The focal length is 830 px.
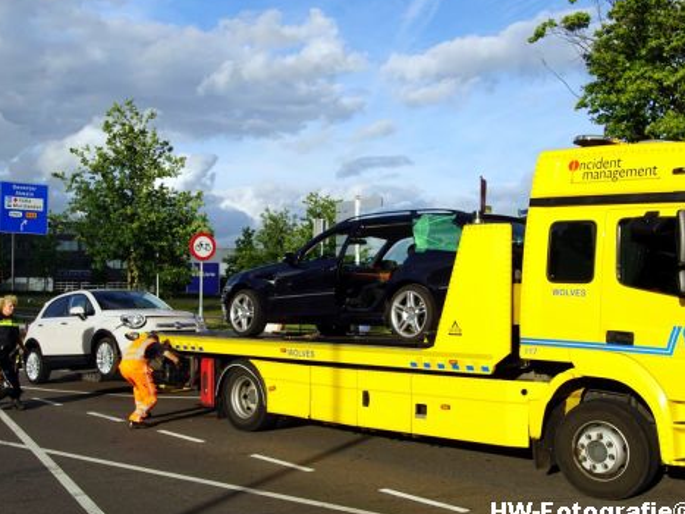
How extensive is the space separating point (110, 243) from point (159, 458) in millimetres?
16970

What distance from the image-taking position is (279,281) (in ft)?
34.9

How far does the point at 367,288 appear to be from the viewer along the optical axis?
10022mm

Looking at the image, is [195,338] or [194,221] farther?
[194,221]

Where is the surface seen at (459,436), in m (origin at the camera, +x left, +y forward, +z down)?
(-1.13, 7.96, 1.73)

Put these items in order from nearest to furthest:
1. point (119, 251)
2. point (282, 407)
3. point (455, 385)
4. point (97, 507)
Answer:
point (97, 507) < point (455, 385) < point (282, 407) < point (119, 251)

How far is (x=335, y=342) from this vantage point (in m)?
9.48

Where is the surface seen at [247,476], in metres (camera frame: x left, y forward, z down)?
(0.90, 7.84, 2.08)

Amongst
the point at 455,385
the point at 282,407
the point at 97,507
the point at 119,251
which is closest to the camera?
the point at 97,507

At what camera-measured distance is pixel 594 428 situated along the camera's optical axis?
699 centimetres

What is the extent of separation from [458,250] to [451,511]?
2.75 meters

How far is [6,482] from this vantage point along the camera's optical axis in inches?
297

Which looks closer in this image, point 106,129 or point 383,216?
point 383,216

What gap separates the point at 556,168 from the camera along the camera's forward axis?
7.61 metres

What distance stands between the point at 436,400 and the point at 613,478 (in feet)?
6.36

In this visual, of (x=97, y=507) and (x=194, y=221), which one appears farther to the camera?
(x=194, y=221)

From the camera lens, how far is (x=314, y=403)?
31.4 ft

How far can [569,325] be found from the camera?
7278mm

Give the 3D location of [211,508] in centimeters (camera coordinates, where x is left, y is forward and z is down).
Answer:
(105, 664, 202)

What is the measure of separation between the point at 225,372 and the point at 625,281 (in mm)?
5584

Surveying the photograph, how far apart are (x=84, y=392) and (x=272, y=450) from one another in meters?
6.57

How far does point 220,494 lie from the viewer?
7.13 m
